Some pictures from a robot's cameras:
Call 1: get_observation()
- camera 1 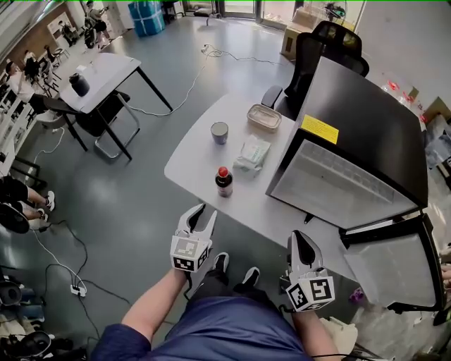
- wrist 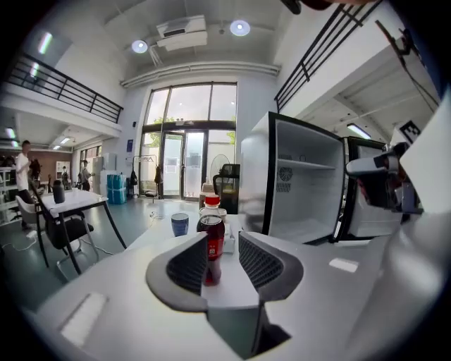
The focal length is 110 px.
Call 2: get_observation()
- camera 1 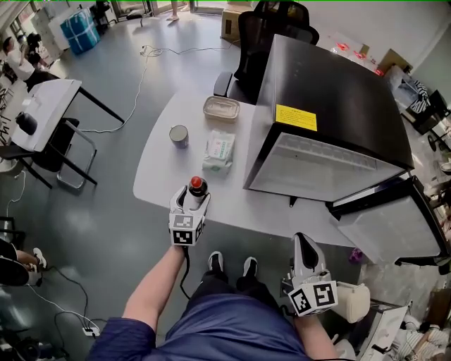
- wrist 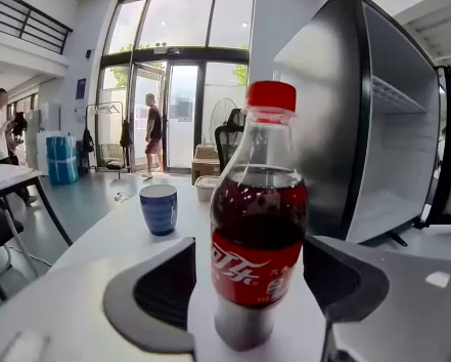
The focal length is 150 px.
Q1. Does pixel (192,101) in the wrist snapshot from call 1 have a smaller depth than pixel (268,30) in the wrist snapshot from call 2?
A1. no

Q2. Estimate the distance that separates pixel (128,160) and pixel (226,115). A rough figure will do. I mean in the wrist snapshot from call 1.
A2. about 3.8 m

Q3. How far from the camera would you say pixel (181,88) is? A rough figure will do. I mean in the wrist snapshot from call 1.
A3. about 3.2 m

